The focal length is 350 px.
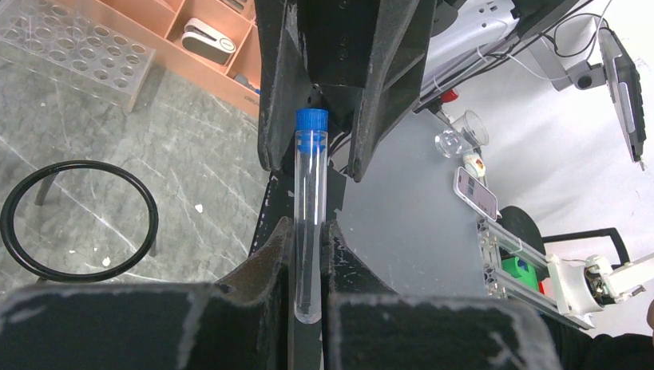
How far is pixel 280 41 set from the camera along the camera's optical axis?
134 millimetres

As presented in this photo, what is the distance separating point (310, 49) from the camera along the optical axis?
18.2 centimetres

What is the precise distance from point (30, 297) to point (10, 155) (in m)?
0.375

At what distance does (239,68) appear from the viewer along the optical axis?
0.481 metres

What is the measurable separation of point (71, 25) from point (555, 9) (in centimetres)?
54.7

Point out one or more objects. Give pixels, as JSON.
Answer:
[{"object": "clear tube", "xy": [308, 207]}]

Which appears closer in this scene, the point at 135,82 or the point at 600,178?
the point at 135,82

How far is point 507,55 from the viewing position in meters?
0.668

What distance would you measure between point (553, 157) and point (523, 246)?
57.8 centimetres

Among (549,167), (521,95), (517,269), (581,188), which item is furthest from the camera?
(581,188)

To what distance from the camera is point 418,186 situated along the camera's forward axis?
689mm

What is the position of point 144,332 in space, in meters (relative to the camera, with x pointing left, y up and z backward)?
(0.017, -0.014, -0.032)

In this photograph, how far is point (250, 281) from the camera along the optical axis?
81 mm

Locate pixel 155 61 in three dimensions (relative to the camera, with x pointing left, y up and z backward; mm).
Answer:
(217, 157, -434)

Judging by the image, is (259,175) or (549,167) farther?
(549,167)

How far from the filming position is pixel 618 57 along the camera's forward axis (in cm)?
55.5

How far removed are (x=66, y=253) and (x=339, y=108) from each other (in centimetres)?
32.6

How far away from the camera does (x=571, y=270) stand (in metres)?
0.832
